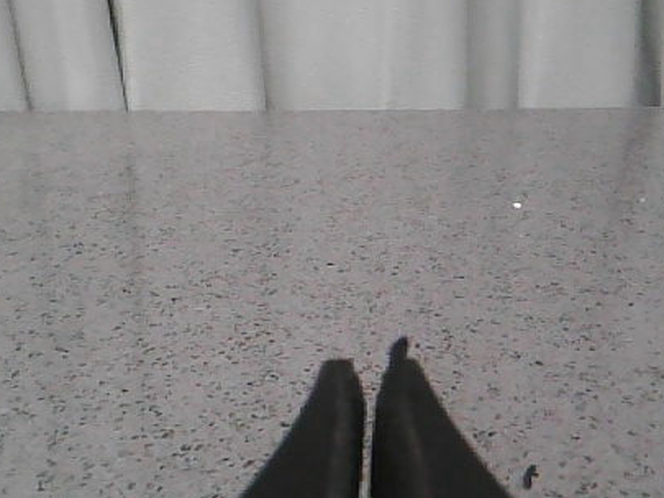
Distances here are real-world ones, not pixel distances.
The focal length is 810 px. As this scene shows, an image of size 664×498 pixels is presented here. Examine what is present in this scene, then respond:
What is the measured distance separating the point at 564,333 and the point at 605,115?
33.3 centimetres

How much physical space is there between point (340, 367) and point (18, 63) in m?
0.590

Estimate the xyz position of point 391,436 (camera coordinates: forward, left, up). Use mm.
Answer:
(94, -7, -21)

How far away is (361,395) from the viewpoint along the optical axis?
103 millimetres

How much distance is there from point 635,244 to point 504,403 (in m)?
0.155

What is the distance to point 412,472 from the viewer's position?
84 millimetres

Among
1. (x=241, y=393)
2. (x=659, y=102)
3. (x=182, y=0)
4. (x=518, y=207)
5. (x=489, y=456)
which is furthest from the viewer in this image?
(x=659, y=102)

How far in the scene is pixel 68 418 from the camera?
11.31 inches

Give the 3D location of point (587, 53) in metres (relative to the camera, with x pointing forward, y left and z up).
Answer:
(0.614, -0.200, 0.153)

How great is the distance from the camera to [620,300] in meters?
0.346

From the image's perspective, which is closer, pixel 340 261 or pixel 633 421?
pixel 633 421

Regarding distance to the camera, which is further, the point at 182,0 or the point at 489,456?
the point at 182,0

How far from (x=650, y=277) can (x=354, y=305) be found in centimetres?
13.7

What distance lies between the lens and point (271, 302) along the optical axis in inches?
13.92

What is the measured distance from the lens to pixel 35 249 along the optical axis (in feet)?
1.350

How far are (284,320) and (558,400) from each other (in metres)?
0.116

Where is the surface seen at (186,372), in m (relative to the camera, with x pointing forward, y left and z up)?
(0.309, 0.054, -0.046)

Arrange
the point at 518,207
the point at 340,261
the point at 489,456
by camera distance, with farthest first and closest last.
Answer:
the point at 518,207 → the point at 340,261 → the point at 489,456

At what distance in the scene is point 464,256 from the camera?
390mm

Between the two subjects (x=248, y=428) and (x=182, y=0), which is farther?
(x=182, y=0)

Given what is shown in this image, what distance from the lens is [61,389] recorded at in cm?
30.2

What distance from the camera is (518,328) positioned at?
32.8 centimetres

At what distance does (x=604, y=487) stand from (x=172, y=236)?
25.1cm
